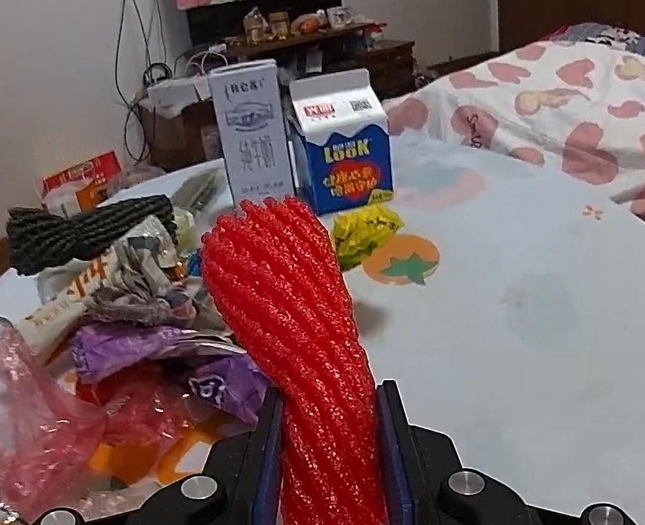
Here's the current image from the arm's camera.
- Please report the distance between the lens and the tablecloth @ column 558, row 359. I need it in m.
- 0.226 m
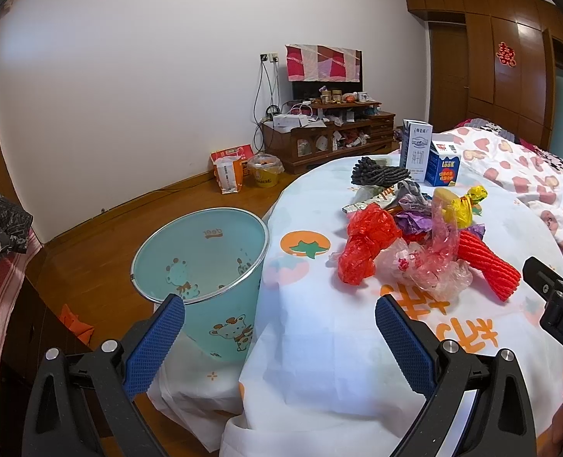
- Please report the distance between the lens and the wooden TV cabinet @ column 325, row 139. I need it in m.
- 1.989 m
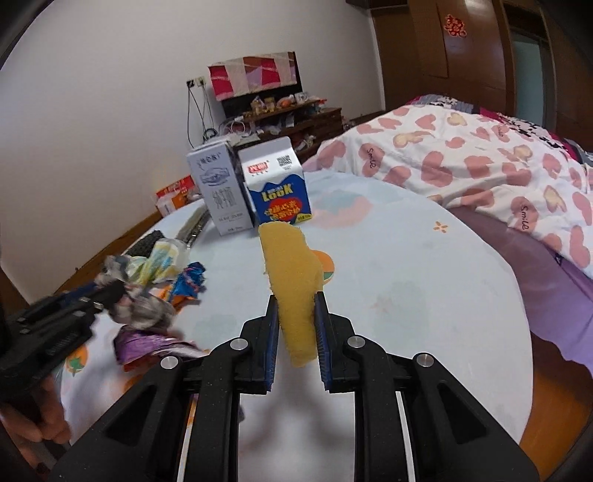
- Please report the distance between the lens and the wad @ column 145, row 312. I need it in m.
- 0.165 m
